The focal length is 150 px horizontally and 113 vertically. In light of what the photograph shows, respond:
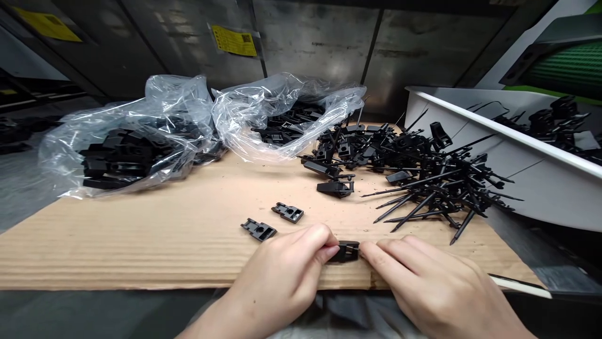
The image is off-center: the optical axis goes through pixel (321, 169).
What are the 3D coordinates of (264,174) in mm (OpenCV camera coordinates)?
(-94, 11, 247)

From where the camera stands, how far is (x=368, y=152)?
22.0 cm

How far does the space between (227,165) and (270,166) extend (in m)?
0.072

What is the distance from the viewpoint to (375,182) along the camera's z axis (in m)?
0.244

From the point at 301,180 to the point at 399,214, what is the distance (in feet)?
0.501

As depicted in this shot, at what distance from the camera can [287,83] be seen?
0.309 m

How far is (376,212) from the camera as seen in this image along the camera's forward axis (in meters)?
0.200

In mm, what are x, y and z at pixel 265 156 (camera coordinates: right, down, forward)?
(-82, -24, 217)

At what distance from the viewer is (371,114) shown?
50.8 centimetres

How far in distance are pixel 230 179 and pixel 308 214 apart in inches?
5.61

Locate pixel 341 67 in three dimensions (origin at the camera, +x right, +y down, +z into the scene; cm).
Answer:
(6.4, -43.6, 48.6)

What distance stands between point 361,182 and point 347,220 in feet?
0.276

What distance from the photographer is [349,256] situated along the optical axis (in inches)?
6.15

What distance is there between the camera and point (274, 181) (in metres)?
0.236

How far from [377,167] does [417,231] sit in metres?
0.136

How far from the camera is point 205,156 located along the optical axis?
0.834 ft

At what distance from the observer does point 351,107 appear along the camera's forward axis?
26.3 cm
